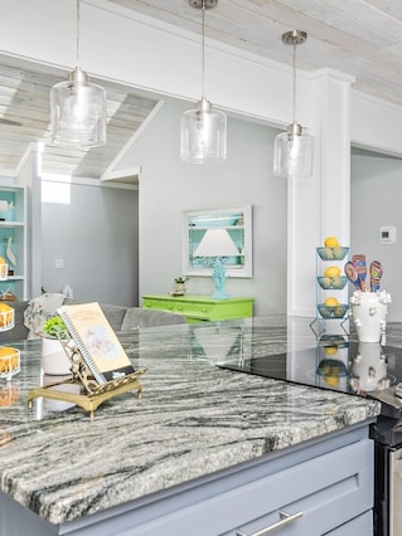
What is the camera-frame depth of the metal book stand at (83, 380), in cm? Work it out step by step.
Edge pixels: (27, 404), (145, 369)
True size across the line of sight ~ 27.8 cm
Size in pixels = sqrt((145 - 27)**2 + (404 - 369)**2) = 123 px
Focal length ~ 550 px
Depth = focal length * true size / size in pixels = 550 * 27.8 / 123 = 124.3 cm
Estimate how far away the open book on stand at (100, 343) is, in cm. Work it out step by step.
Edge pixels: (75, 304), (116, 379)
True size across the line of sight ~ 20.2 cm
Size in pixels = sqrt((116 - 75)**2 + (379 - 304)**2) = 85 px
Depth = focal length * true size / size in pixels = 550 * 20.2 / 85 = 130.7 cm
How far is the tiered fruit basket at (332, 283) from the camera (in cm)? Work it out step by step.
Edge pixels: (332, 236), (331, 319)
True size across the line of sight ~ 43.7 cm
Size in pixels = sqrt((332 - 331)**2 + (319 - 236)**2) = 83 px
Depth = focal length * true size / size in pixels = 550 * 43.7 / 83 = 289.6 cm
